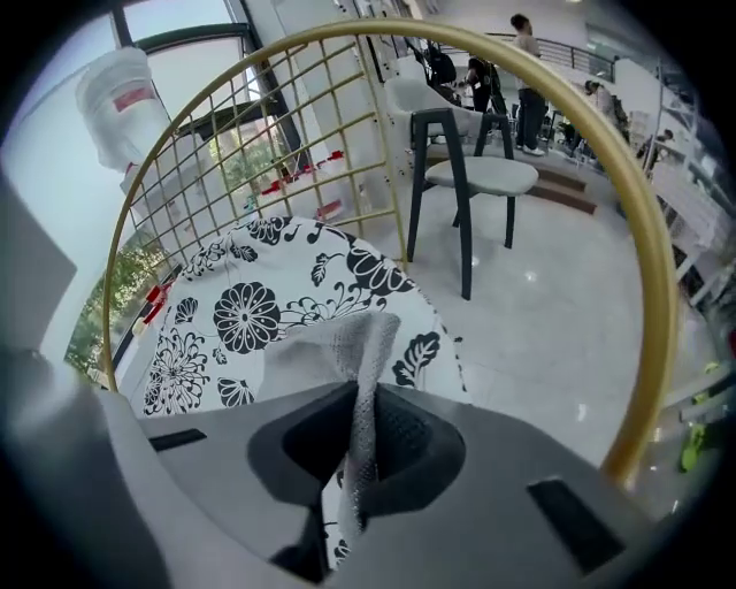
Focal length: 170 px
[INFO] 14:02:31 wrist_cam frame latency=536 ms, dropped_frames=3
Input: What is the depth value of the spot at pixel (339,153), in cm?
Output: 101.3 centimetres
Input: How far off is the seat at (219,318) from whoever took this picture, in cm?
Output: 18.3 centimetres
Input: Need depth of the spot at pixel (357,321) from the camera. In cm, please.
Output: 11.5 centimetres
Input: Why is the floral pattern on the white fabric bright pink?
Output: The floral pattern on the white fabric is black, not bright pink.
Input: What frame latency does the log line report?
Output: The log line reports a frame latency of 536 ms.
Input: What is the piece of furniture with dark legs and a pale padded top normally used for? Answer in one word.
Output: Sitting
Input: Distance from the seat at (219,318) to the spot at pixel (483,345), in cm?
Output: 71.7 centimetres
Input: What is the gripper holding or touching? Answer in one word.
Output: Cloth
